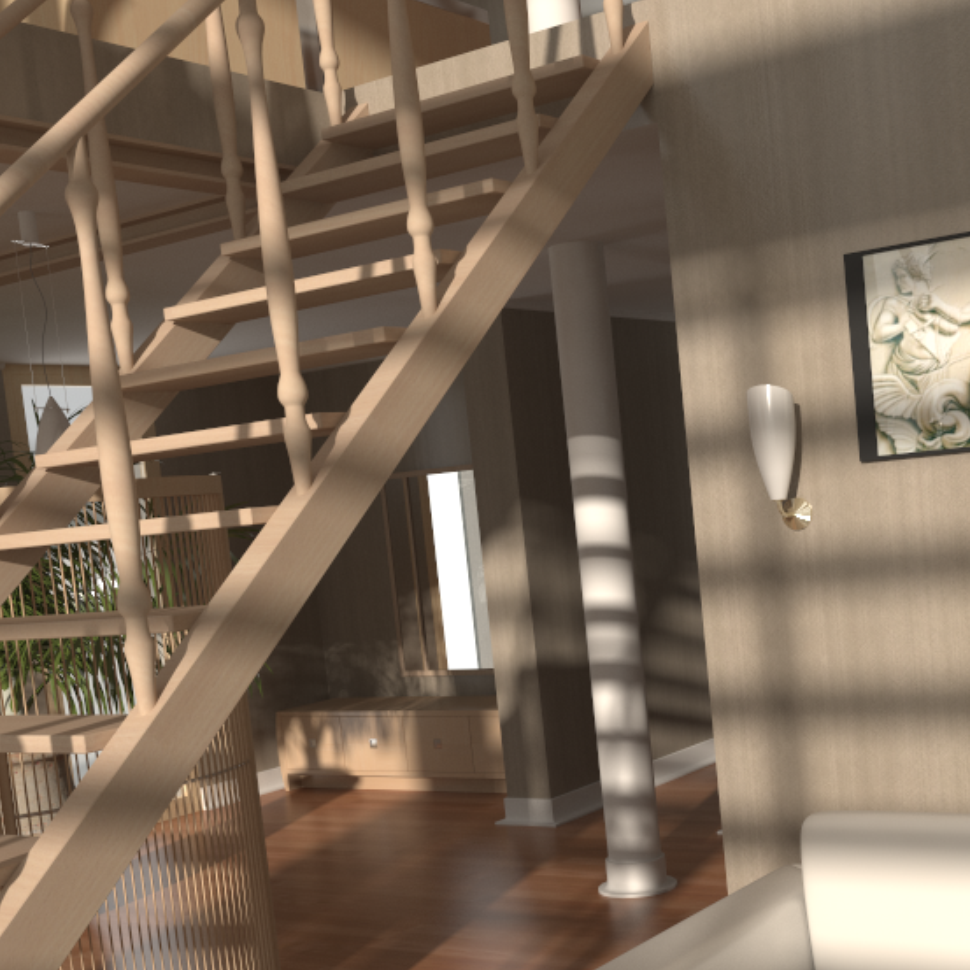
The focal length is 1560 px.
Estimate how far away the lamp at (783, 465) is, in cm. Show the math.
Opposite edges: (770, 383), (791, 529)
Actual size ≈ 35.6 cm
Size in the image = √((791 - 770)² + (529 - 383)²) = 148 px
Depth = focal length · actual size / size in the image = 1560 · 35.6 / 148 = 375.2 cm
